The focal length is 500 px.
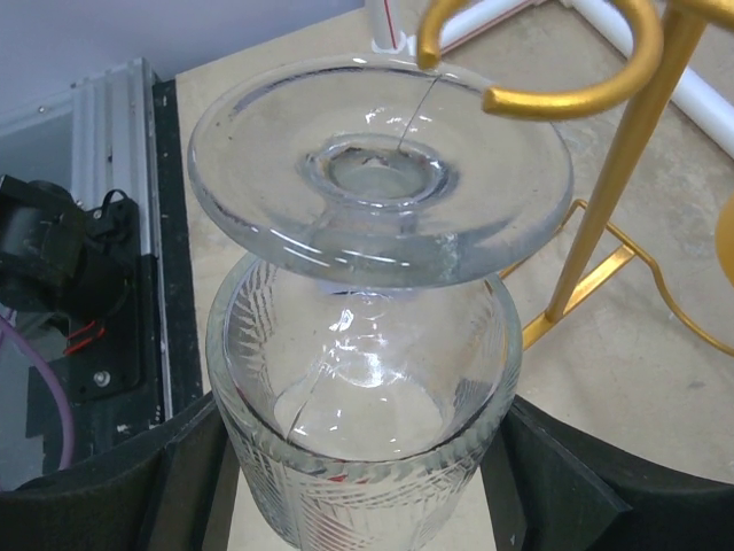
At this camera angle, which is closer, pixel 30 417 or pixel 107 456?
pixel 107 456

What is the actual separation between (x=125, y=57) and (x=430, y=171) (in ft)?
2.10

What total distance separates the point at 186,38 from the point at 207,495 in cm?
60.8

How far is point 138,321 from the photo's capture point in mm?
451

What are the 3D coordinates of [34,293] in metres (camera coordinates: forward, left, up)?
(0.370, 0.248, -0.013)

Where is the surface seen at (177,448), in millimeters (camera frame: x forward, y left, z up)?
(84, 32, -29)

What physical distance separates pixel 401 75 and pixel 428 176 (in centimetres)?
2.2

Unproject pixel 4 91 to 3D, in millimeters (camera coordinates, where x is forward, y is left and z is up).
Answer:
(588, 430, 218)

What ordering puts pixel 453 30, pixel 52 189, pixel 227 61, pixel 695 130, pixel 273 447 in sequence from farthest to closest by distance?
pixel 227 61 → pixel 453 30 → pixel 695 130 → pixel 52 189 → pixel 273 447

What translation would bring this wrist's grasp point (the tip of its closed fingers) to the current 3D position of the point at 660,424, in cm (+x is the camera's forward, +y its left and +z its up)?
(19.3, -20.5, -7.5)

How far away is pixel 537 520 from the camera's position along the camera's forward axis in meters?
0.09

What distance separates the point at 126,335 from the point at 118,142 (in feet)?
0.78

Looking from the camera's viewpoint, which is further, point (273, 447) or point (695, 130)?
point (695, 130)

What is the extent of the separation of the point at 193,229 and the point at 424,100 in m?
0.45

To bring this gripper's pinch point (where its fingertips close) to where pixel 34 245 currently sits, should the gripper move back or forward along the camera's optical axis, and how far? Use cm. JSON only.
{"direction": "forward", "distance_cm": 20.6}

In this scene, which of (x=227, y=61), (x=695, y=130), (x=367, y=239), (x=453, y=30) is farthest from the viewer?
(x=227, y=61)

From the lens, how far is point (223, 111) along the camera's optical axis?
0.258ft

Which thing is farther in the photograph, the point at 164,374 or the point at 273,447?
the point at 164,374

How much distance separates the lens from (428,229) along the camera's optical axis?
0.226 feet

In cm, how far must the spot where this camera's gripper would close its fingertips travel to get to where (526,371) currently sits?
26.1

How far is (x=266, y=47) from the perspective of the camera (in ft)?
1.85

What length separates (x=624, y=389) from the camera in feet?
1.16

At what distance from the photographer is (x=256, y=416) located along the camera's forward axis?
0.09 metres

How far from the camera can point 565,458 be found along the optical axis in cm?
7.7

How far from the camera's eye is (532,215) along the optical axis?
0.07 m

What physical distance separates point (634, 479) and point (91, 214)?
55.3cm

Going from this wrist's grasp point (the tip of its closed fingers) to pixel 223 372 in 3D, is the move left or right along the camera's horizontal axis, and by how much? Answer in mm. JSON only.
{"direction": "left", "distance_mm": 26}
